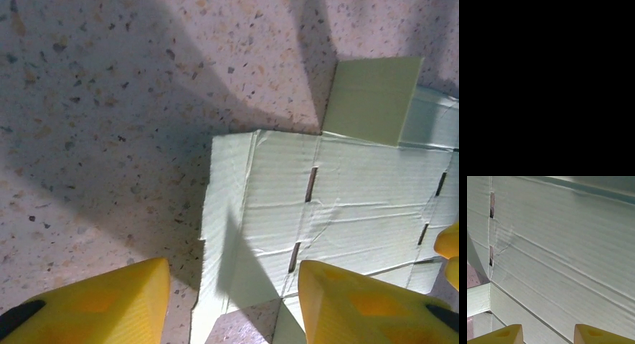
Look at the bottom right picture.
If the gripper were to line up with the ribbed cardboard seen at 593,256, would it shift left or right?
right
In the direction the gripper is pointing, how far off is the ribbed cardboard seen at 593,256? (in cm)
2.8
